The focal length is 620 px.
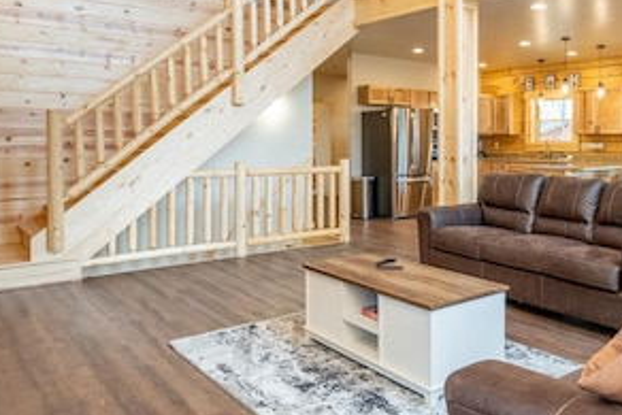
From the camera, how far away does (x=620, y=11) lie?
229 inches

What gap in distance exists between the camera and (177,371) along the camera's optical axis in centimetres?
342

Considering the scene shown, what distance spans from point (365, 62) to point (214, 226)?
12.8ft

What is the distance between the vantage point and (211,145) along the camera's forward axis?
6.09 metres

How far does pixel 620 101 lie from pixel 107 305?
7411 millimetres

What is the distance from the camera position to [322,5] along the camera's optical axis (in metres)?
6.92

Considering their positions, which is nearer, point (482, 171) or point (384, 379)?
point (384, 379)

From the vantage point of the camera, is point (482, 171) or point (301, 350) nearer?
point (301, 350)

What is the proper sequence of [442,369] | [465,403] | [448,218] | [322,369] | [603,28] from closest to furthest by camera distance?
[465,403]
[442,369]
[322,369]
[448,218]
[603,28]

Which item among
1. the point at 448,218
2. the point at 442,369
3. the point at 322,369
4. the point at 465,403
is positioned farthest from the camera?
the point at 448,218

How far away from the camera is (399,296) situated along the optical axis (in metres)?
2.91

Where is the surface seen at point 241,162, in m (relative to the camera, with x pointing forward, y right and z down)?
(6.42, -0.63, -0.45)

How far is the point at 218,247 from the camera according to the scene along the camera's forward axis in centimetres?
636

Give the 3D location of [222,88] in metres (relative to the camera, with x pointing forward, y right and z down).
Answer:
(6.37, -0.81, -1.17)

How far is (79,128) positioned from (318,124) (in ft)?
17.0

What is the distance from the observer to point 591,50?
8.34 m

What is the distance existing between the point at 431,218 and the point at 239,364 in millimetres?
2068

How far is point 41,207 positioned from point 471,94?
170 inches

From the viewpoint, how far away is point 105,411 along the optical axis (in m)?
2.99

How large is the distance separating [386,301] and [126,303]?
249cm

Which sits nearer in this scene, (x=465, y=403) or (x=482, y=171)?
(x=465, y=403)

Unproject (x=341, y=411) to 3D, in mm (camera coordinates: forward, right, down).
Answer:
(2777, 153, 905)

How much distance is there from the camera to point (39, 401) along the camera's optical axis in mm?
3166
